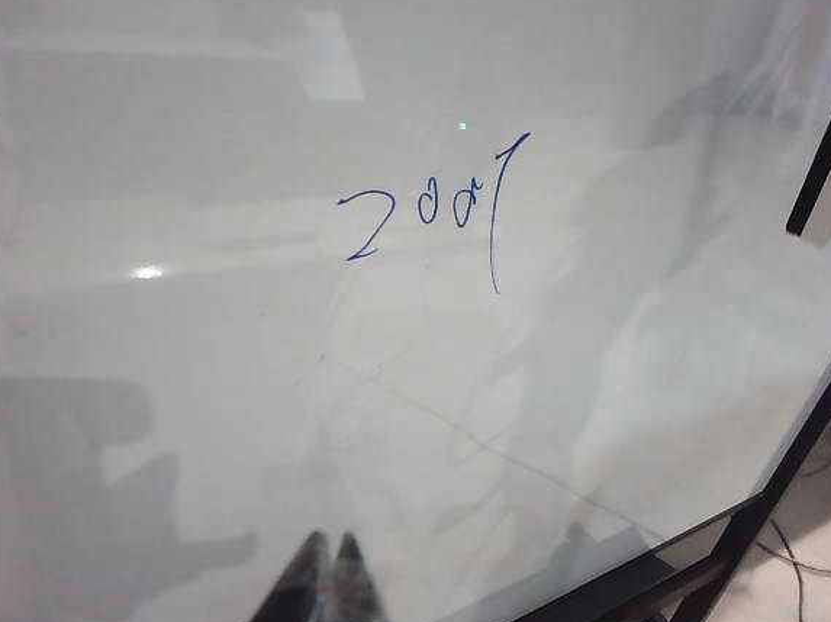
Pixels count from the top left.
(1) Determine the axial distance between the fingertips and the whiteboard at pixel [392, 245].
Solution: about 201 millimetres
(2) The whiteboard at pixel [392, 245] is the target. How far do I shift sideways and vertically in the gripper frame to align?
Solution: right by 5 millimetres, down by 43 millimetres
